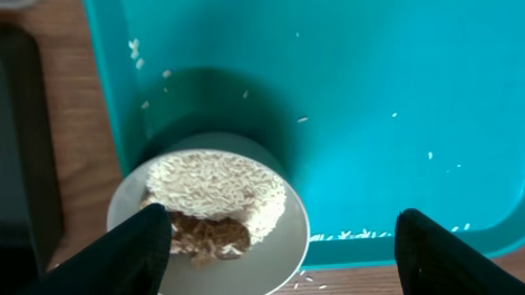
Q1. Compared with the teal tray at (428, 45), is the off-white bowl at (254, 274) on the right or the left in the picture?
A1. left

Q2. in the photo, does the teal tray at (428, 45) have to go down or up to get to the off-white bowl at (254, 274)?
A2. down

